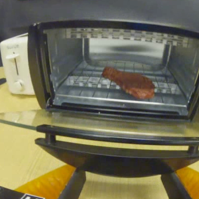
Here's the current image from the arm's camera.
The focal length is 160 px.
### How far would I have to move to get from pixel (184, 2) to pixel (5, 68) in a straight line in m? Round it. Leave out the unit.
0.67

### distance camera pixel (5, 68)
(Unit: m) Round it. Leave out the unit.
0.33

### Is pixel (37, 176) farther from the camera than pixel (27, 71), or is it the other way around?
pixel (27, 71)

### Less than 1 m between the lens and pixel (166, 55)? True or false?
True

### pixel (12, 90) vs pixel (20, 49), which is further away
pixel (12, 90)

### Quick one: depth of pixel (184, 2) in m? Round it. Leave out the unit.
0.44

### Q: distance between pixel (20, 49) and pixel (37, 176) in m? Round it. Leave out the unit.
0.28

